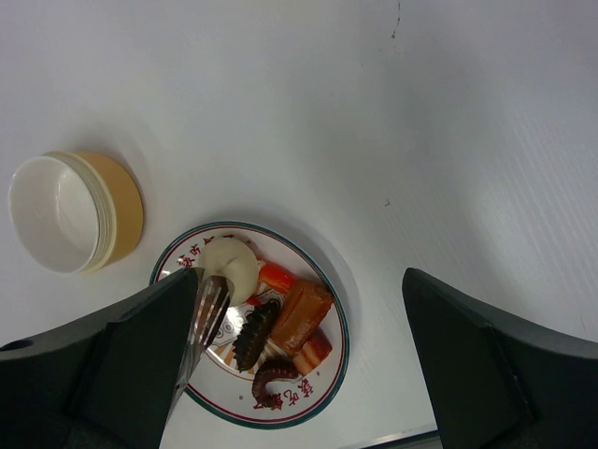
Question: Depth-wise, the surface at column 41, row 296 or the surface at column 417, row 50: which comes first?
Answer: the surface at column 417, row 50

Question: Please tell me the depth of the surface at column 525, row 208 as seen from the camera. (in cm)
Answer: 25.7 cm

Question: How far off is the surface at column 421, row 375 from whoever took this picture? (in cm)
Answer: 30.5 cm

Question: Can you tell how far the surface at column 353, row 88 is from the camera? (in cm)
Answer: 27.7 cm

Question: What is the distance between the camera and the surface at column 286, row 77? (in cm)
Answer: 29.1 cm

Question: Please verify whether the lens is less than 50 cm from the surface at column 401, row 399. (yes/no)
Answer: yes

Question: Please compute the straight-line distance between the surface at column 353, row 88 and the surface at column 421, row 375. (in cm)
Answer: 23.9 cm

